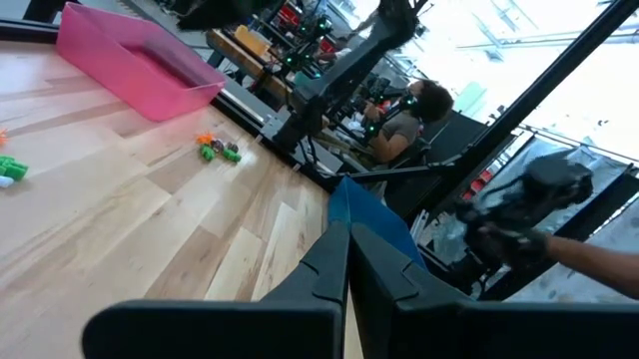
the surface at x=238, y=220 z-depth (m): 0.43
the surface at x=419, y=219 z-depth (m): 0.79
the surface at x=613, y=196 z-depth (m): 2.07
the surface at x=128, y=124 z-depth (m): 0.43
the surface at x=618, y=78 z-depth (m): 3.05
